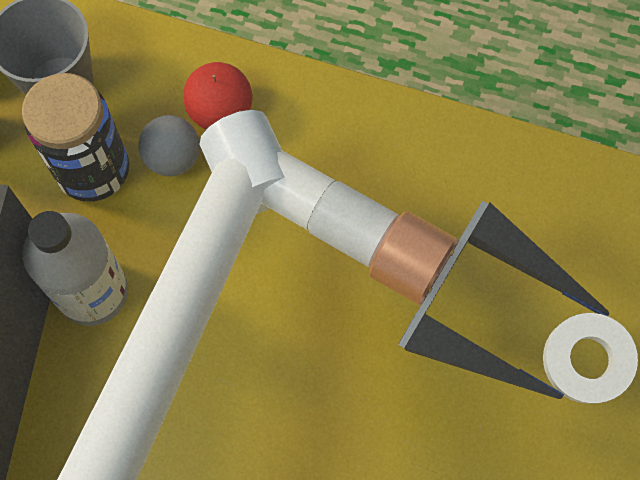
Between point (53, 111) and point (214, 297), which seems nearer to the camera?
point (214, 297)

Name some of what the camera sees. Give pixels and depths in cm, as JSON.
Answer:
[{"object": "cup", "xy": [43, 41], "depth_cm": 96.6}]

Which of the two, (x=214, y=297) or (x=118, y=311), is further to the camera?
(x=118, y=311)

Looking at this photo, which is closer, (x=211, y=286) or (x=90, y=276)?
(x=211, y=286)

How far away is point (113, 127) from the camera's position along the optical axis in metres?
0.875

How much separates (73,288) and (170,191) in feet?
0.588

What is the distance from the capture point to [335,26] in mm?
2001

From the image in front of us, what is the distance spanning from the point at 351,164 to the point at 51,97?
0.286 metres

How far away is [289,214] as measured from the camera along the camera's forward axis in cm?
79.4

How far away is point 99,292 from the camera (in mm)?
837

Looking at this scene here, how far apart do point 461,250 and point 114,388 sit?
288mm

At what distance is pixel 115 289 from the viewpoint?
0.868 meters

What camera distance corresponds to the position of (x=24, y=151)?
96.1cm

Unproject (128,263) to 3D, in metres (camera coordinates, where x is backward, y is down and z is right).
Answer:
(-0.923, 0.022, -0.177)

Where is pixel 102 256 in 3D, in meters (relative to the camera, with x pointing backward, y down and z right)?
(-0.806, 0.013, -0.175)

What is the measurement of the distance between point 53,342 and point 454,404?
36.2 cm

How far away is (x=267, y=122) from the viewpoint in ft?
2.668

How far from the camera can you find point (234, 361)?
89.3 cm
